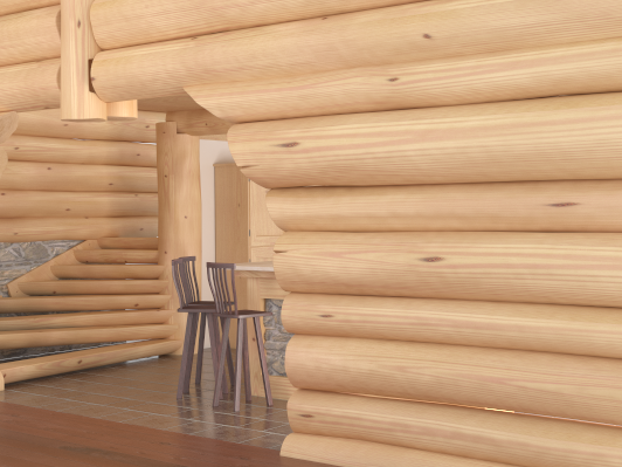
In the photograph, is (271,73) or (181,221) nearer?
(271,73)

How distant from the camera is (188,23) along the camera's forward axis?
8.23 metres

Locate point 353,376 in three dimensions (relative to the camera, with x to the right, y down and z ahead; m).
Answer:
(0.30, 0.99, 7.25)

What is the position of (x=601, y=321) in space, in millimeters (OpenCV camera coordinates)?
(1722, 520, 6238)

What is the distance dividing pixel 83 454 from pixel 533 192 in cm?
375

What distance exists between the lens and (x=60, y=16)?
9137 mm

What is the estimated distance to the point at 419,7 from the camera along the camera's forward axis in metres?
6.97

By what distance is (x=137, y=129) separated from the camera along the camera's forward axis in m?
14.0

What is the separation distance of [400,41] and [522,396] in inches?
96.6

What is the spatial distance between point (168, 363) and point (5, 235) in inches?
99.9

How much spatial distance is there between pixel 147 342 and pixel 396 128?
21.2 ft

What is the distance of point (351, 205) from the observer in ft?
24.2

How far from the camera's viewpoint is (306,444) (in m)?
7.49

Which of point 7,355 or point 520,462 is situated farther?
point 7,355

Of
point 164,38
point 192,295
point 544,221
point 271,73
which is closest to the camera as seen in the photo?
point 544,221

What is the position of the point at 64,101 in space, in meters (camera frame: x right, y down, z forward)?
(-2.14, -1.15, 8.92)

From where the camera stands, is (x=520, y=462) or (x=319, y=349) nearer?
(x=520, y=462)

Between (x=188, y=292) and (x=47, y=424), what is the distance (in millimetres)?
2319

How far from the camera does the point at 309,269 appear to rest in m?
7.45

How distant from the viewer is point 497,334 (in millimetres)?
6620

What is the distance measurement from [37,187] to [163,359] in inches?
105

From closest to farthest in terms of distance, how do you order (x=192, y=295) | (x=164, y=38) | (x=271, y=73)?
(x=271, y=73)
(x=164, y=38)
(x=192, y=295)

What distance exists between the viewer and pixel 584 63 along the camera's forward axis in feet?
20.5
